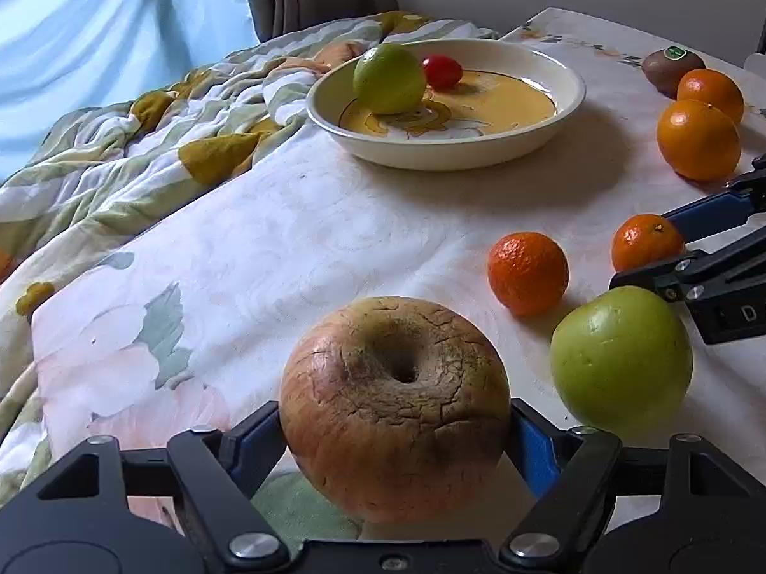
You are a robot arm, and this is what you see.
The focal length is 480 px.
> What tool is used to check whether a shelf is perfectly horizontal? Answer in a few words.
A spirit level
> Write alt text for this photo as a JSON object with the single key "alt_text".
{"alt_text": "Black gripper jaws around a wrinkled fruit on a floral cloth, with other fruit and a shallow dish behind."}
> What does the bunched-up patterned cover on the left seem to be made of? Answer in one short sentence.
It seems to be made of soft fabric.
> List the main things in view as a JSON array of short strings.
["wrinkled brownish fruit", "round green fruits", "small orange citrus fruits", "larger orange fruits", "brown fruit with a green sticker", "small red fruit", "shallow dish", "floral tablecloth", "patterned quilt", "light blue fabric", "black gripper jaws"]
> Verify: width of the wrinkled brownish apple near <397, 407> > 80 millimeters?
No
